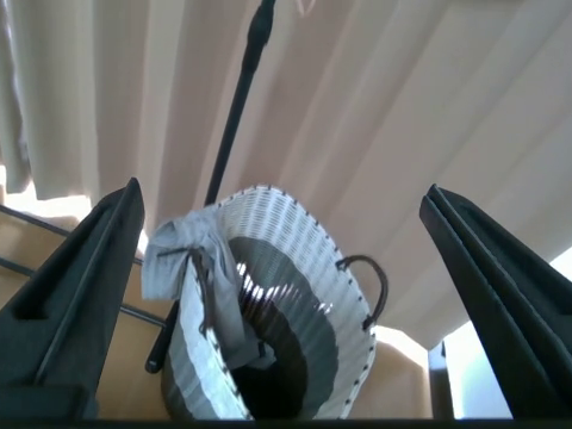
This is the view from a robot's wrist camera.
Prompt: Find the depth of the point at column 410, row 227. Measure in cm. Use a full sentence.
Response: From where the picture was taken, the point at column 410, row 227 is about 106.0 cm away.

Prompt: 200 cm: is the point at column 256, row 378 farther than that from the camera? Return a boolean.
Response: False

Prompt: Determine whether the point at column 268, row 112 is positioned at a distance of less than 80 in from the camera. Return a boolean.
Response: True

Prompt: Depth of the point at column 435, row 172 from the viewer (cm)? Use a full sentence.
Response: In this image, the depth of the point at column 435, row 172 is roughly 93.6 cm.

